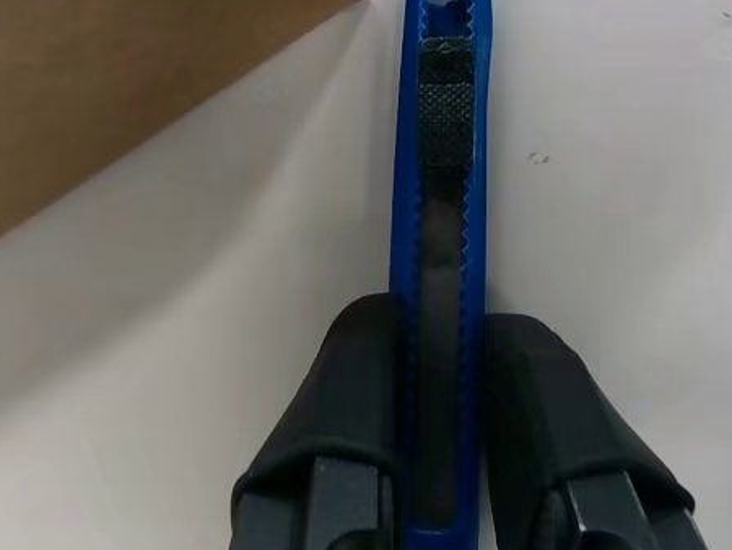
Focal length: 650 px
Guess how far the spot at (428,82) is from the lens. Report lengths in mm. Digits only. 102
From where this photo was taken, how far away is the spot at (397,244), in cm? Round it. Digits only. 10
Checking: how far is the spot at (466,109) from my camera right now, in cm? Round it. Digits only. 10
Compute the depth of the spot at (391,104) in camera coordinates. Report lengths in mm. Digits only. 117
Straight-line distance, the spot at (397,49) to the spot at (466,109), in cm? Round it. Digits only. 3
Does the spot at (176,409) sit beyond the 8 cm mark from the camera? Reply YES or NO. YES.
